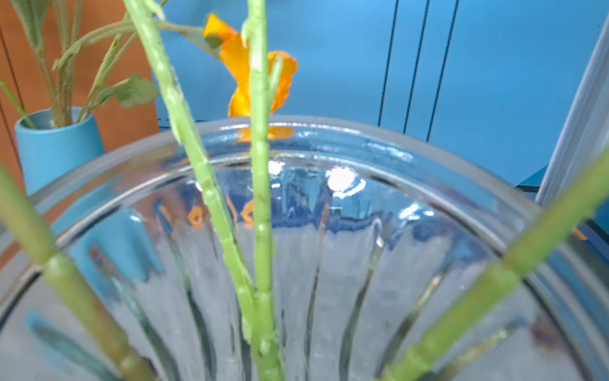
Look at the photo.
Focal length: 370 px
Need depth of the point at 543,269 from the camera.
1: 0.08 m 2: 0.04 m

1: 0.08 m

what depth is the point at 418,113 at
1: 0.53 m 2: 0.19 m 3: 0.31 m 4: 0.89 m

1: 0.53 m

Which is the more faraway one, the point at 128,85 or the point at 406,17?
1: the point at 406,17 2: the point at 128,85

1: the point at 406,17

